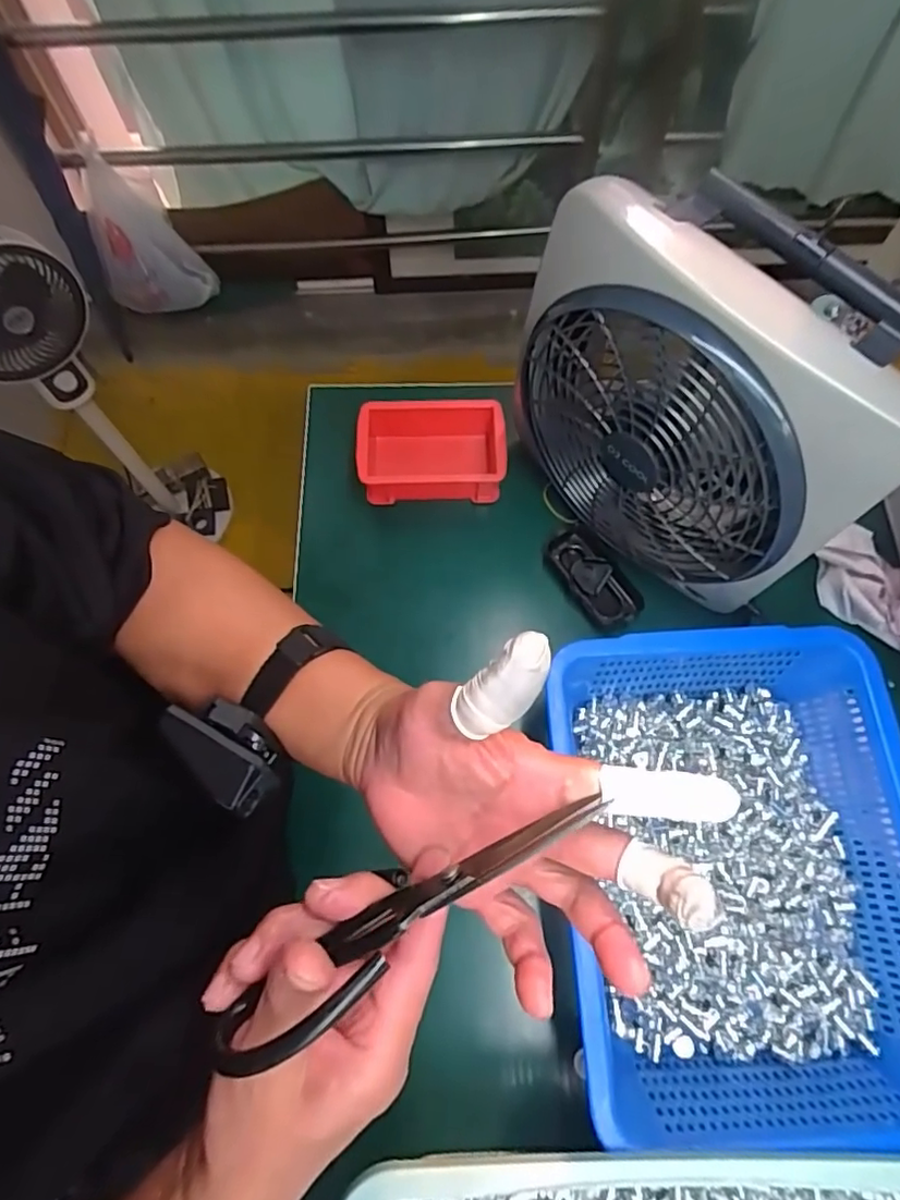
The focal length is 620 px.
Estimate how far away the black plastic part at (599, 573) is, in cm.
63.0
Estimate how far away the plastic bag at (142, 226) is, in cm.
139.4
